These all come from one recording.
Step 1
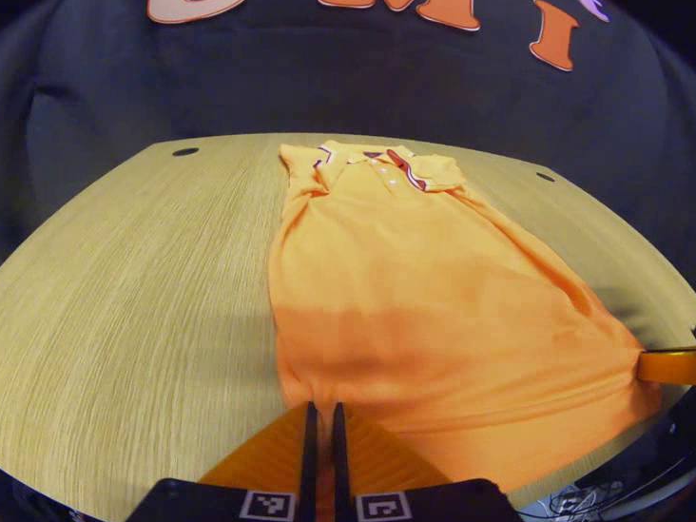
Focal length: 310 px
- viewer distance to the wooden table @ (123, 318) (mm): 174
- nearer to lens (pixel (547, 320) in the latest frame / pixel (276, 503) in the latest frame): pixel (276, 503) in the latest frame
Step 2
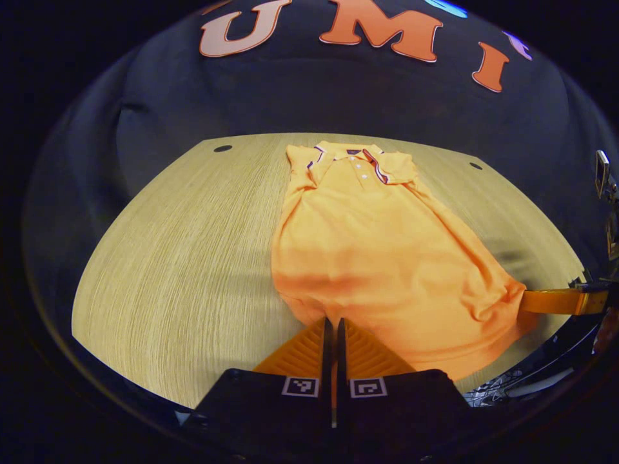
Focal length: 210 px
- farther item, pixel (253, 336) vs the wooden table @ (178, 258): wooden table @ (178, 258)
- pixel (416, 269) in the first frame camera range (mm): 251
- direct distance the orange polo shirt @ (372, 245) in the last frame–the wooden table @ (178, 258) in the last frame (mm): 254
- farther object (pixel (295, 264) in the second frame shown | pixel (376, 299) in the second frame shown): pixel (295, 264) in the second frame shown
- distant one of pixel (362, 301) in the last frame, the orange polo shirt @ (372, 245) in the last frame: orange polo shirt @ (372, 245) in the last frame
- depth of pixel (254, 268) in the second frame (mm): 227
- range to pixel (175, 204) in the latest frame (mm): 322
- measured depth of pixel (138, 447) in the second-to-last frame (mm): 103
